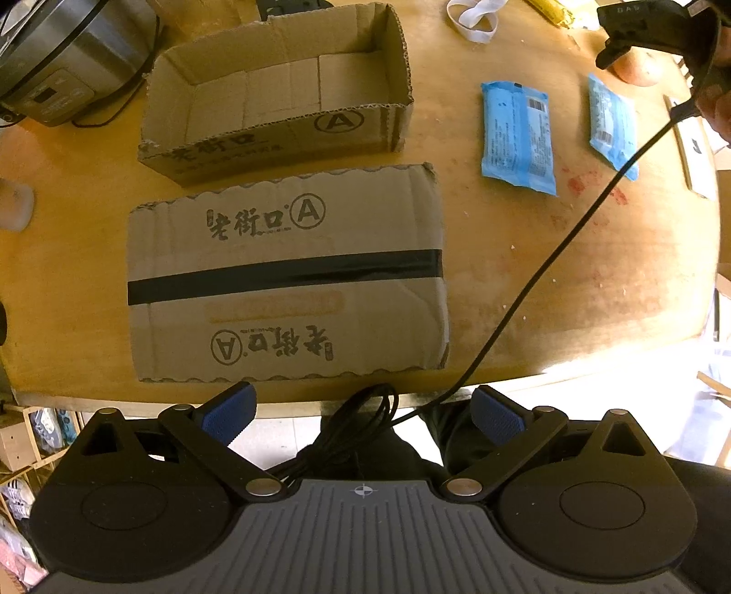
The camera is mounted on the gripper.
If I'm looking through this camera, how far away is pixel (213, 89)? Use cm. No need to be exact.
27
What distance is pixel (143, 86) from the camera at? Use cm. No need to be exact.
27
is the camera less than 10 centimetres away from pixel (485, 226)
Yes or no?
no
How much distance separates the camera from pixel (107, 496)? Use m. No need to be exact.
0.05
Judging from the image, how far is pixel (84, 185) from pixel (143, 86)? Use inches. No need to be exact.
5
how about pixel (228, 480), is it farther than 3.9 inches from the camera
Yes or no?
no
